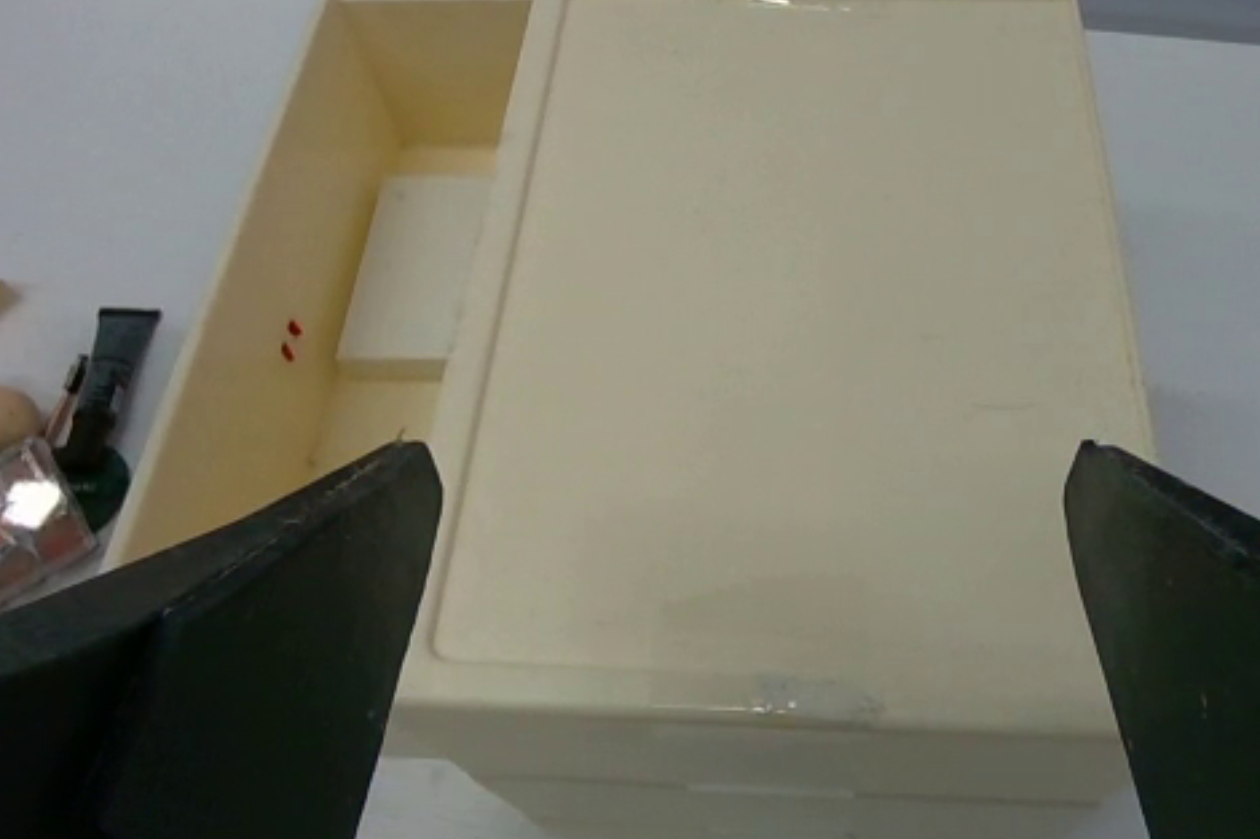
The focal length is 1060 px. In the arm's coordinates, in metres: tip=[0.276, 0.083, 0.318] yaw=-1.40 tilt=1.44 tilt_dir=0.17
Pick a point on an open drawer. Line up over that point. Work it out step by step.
Open drawer: pixel (403, 255)
Where the gripper would land: (760, 640)
Offset right in the image ≈ -0.118 m
Offset up in the image ≈ 0.142 m
Image right, in the arm's axes = (cos(yaw), sin(yaw)) = (cos(-1.40), sin(-1.40)) = (0.170, -0.985)
Image up, in the arm's axes = (-sin(yaw), cos(yaw)) = (0.985, 0.170)
Move = offset right · image right + offset up · image up = -0.118 · (0.170, -0.985) + 0.142 · (0.985, 0.170) = (0.120, 0.140) m
Goal = tip + move = (0.276, 0.083) + (0.120, 0.140) = (0.396, 0.223) m
Length of the move = √(0.120² + 0.140²) = 0.184 m
Lined up to begin with (within 0.02 m)? 0.184 ≥ 0.02, so no
